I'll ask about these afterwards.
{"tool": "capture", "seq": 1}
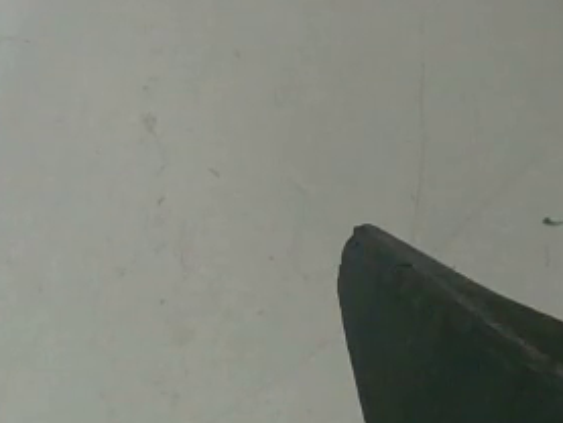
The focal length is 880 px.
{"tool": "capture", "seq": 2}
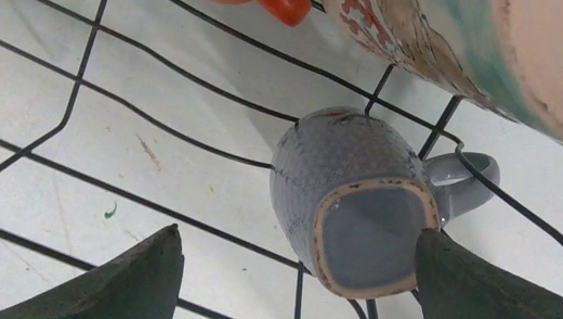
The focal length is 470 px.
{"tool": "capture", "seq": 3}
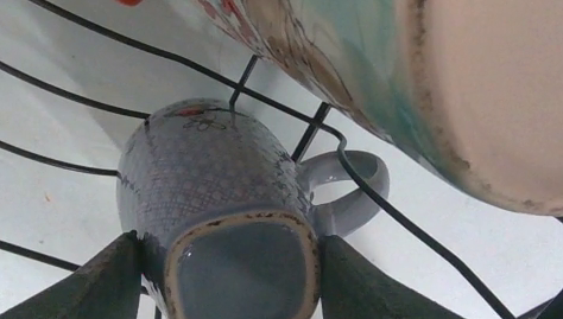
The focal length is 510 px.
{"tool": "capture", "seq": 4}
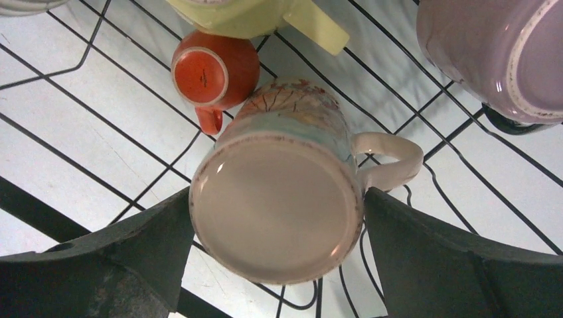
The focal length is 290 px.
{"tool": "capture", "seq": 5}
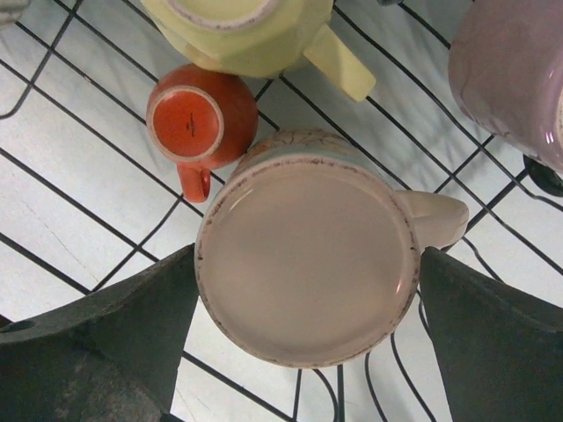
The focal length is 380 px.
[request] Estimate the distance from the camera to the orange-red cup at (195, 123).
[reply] ~201 millimetres
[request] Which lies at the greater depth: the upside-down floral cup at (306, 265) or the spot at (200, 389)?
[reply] the spot at (200, 389)
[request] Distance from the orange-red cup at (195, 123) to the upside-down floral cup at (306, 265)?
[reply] ~114 millimetres
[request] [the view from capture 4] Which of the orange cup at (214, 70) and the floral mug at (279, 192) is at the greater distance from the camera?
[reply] the orange cup
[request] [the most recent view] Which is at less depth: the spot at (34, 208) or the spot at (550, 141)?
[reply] the spot at (550, 141)
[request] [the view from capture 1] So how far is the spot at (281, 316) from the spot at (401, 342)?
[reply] ~393 millimetres
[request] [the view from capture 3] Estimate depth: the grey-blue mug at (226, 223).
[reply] ~128 millimetres
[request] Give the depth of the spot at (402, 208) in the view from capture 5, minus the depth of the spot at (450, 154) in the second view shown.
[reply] -77 millimetres
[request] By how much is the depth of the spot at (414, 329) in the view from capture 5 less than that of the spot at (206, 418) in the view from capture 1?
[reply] 196 millimetres
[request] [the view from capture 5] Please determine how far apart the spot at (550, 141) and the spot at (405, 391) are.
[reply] ~274 millimetres
